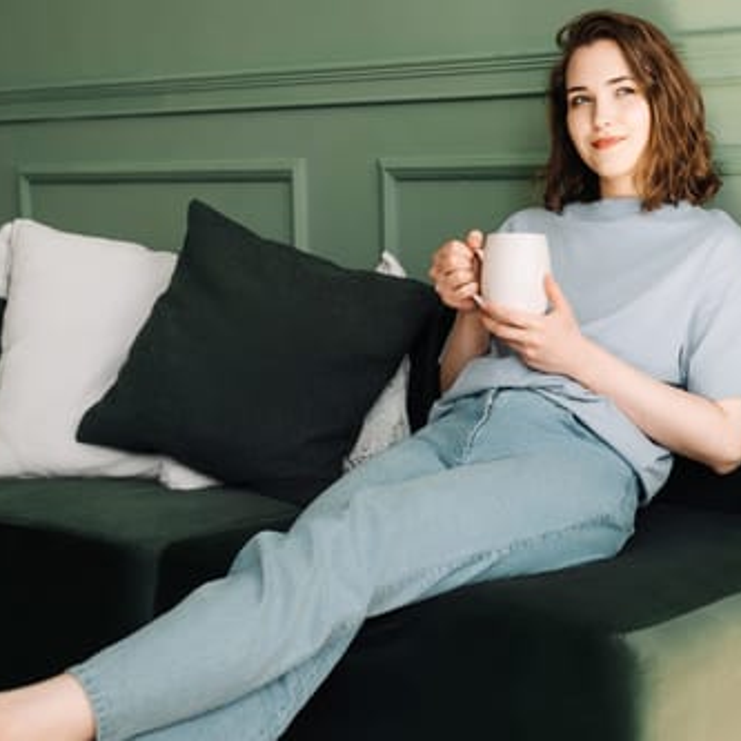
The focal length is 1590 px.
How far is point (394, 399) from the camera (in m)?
2.373
